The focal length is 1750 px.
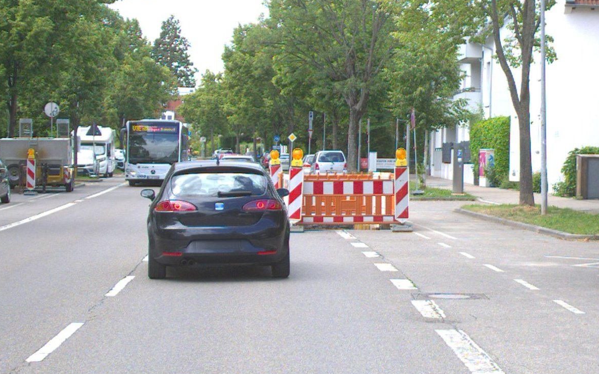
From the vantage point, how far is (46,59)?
72957 mm

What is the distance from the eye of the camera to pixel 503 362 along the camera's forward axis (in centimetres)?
1308

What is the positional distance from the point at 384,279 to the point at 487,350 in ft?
25.3

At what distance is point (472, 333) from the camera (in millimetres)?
15164

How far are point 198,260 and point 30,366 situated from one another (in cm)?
736

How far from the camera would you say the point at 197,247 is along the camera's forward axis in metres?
20.3

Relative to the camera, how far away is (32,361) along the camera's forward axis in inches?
513

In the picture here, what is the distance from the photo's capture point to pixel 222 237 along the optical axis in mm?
20252

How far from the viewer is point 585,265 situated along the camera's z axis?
2434cm

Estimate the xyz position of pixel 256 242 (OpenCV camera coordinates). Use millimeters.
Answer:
(-502, 635, 20244)

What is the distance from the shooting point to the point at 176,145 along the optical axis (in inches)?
3149

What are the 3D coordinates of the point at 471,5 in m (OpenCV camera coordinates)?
(4.09, -4.28, 41.45)

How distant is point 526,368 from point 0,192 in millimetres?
38355

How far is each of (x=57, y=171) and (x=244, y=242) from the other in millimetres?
46443

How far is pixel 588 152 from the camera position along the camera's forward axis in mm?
57874

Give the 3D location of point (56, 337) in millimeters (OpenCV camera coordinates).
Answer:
(-2041, 1254, 14796)
